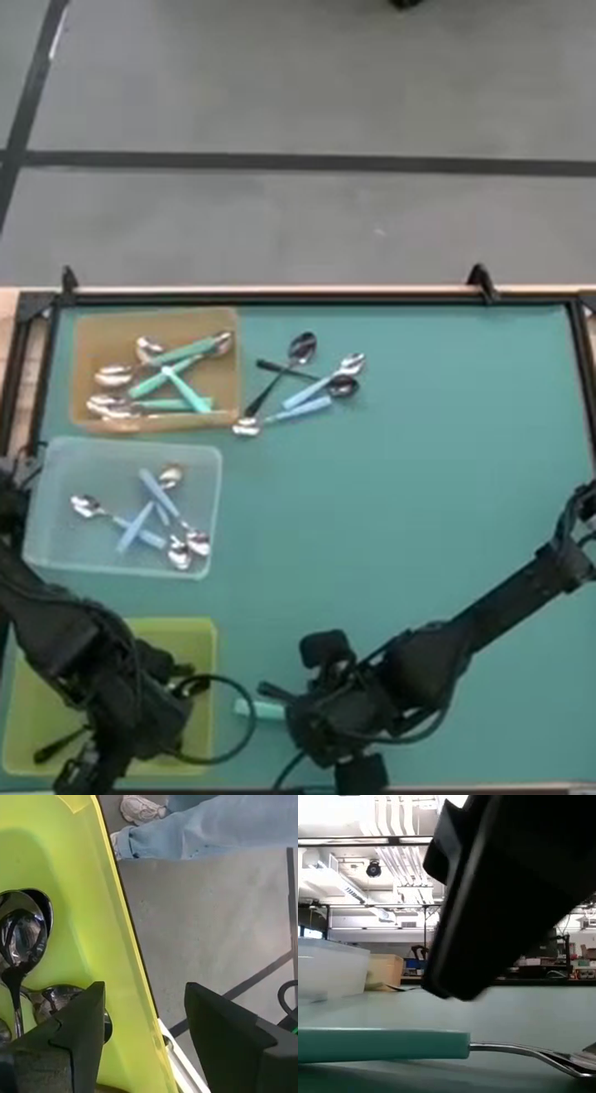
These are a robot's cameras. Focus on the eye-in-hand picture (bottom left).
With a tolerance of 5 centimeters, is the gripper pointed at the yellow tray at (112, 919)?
yes
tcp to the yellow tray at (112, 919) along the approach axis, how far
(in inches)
About 1.4 inches.
